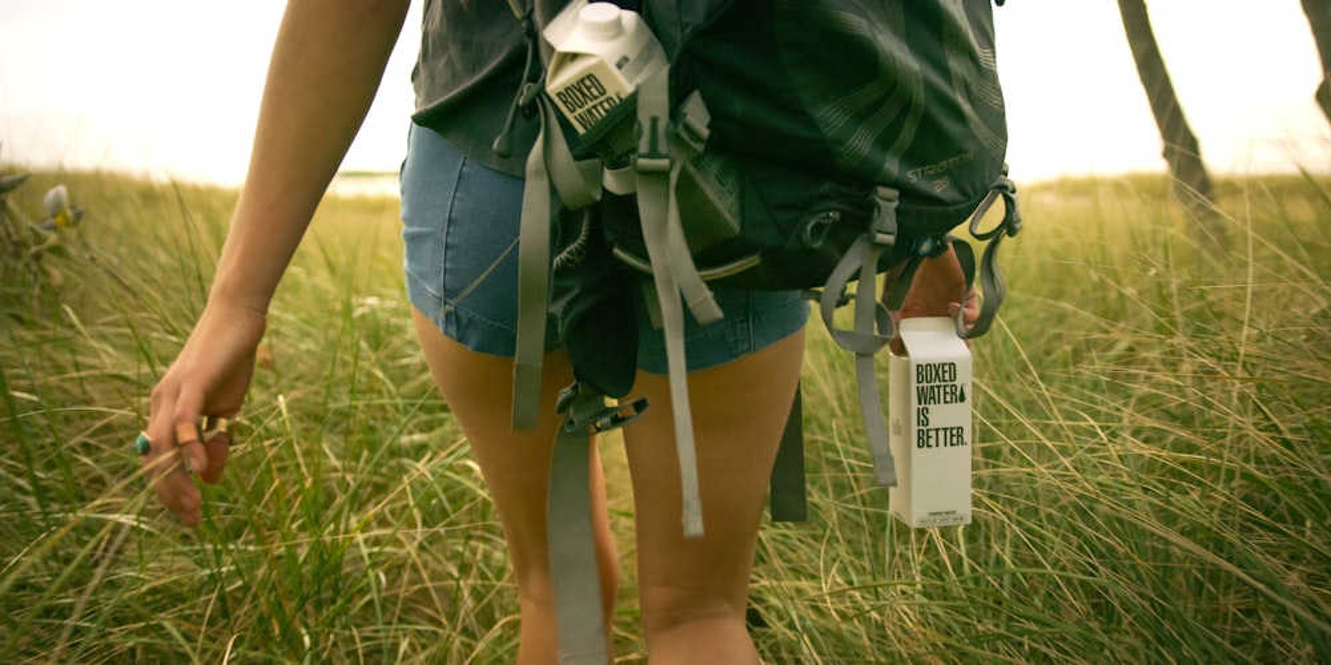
[INFO] the backpack compression strap at 670,270 camera distance: 38.3 in.
[INFO] the blue cutoff denim shorts at 486,265 camera distance: 45.7 in.
[INFO] the blue cutoff denim shorts at 486,265 longest dimension: 14.3 in.
